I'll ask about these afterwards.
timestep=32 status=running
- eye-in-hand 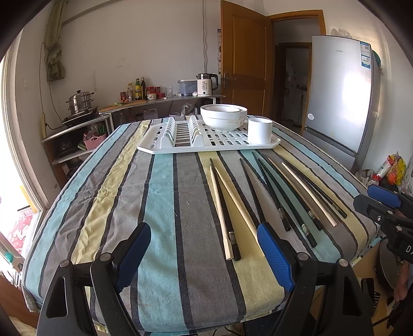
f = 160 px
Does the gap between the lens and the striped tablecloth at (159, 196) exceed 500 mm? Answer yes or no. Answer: No
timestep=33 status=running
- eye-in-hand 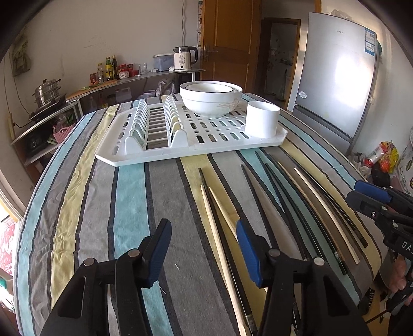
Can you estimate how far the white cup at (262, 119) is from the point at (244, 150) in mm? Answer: 72 mm
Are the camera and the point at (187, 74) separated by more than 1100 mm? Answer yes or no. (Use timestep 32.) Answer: Yes
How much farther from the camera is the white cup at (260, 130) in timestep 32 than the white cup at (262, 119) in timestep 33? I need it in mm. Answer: 113 mm
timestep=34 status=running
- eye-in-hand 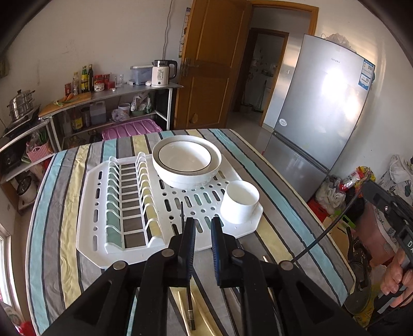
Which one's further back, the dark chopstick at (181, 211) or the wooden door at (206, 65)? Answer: The wooden door
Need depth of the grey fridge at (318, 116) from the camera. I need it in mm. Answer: 707 mm
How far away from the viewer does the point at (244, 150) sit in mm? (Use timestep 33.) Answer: 279 mm
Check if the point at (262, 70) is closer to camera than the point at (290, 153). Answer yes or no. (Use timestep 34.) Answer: No
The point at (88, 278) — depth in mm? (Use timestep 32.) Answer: 51 mm
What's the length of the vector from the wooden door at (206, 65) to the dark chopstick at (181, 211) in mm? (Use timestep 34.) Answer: 1553 mm
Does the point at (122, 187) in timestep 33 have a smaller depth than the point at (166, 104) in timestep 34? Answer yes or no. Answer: Yes
